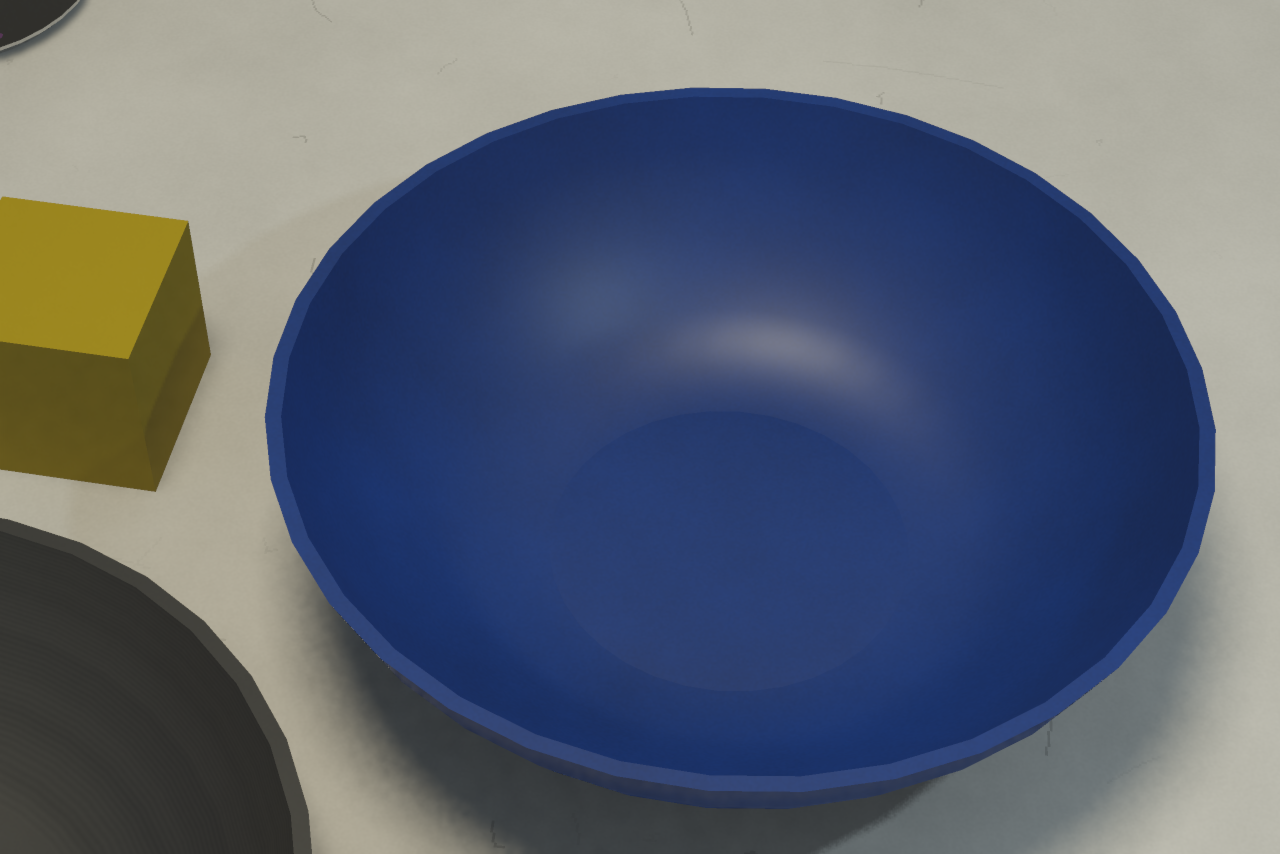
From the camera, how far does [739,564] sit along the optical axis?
0.469 metres

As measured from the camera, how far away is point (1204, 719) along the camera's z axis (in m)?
0.451

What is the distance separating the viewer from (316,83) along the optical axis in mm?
571

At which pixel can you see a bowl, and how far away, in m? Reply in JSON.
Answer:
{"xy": [740, 445], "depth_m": 0.490}

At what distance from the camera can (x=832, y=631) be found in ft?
1.503

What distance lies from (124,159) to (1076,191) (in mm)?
224

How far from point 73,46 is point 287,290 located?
104 millimetres

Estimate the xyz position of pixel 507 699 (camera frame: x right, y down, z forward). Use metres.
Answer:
(-0.024, 0.050, 0.431)

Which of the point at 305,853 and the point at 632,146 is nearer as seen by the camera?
the point at 305,853

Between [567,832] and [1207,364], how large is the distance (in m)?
0.183

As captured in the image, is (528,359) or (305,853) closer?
(305,853)

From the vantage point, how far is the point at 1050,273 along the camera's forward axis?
0.480 meters

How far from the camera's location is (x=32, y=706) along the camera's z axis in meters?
0.432

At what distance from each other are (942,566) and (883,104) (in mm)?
147

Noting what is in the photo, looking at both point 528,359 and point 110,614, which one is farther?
point 528,359

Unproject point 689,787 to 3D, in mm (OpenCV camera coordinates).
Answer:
(8, 58, 380)

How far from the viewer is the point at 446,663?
1.412ft

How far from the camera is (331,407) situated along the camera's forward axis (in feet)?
1.491
